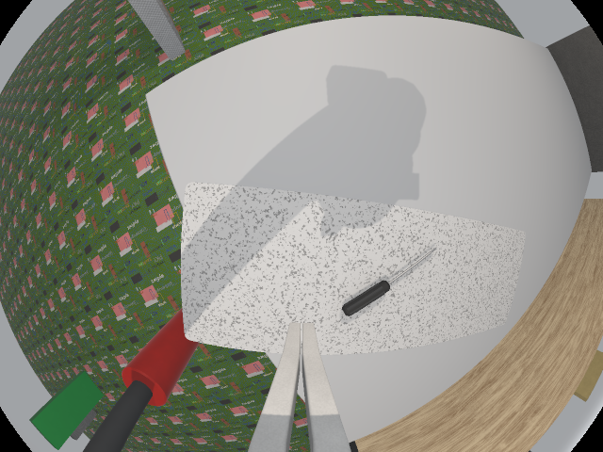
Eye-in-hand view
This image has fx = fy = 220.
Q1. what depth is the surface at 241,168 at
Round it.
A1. 23 cm

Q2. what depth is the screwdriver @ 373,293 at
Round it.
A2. 24 cm

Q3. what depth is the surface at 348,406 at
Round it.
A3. 27 cm

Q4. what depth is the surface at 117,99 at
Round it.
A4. 86 cm

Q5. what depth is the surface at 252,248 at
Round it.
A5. 24 cm

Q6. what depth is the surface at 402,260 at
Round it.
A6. 26 cm

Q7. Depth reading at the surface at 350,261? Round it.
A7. 25 cm

